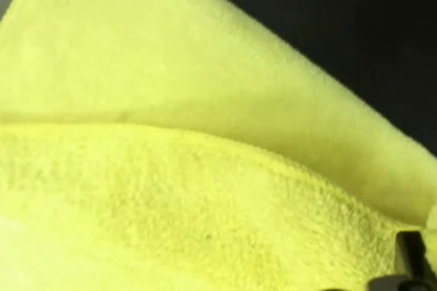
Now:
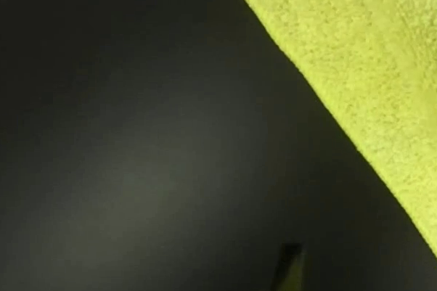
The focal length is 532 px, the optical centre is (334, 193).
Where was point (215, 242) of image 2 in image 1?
out of view
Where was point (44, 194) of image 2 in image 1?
out of view
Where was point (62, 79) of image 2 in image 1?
out of view
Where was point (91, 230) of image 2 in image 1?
out of view
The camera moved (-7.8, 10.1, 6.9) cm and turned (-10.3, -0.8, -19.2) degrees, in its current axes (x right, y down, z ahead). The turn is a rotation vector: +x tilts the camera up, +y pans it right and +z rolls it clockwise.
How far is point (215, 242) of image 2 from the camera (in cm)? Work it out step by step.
In image 1: out of view, so can't triangulate
Depth by eye ≈ 25.9 cm
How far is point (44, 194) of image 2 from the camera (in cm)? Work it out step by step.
In image 1: out of view, so can't triangulate
Depth by eye ≈ 25.8 cm
